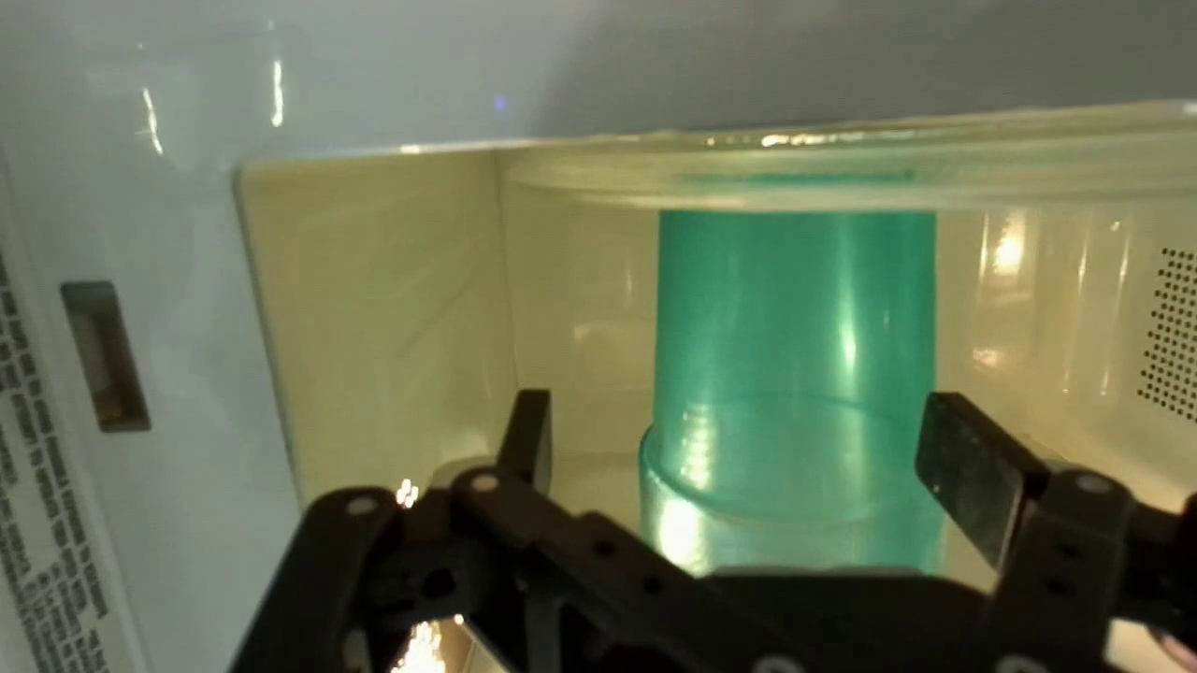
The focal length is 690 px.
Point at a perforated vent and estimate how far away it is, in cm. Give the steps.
Location: (1170, 379)
Opposite edges: (1167, 249), (1167, 409)
Span in pixels = 409 − 249 = 160 px
True span ≈ 7.3 cm
Depth = focal length × true span / span in pixels = 690 × 7.3 / 160 = 31.5 cm
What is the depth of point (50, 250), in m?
0.113
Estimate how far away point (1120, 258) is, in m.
0.333
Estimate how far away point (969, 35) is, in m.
0.102
